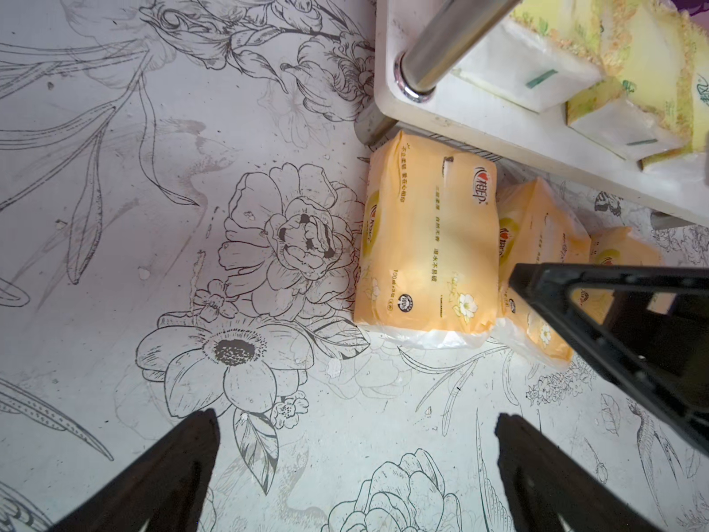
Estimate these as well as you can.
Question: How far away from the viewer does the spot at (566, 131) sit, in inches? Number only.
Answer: 9.4

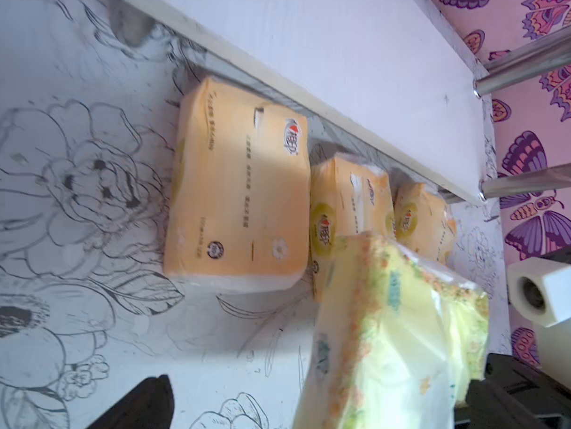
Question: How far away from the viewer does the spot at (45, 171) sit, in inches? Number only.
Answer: 7.9

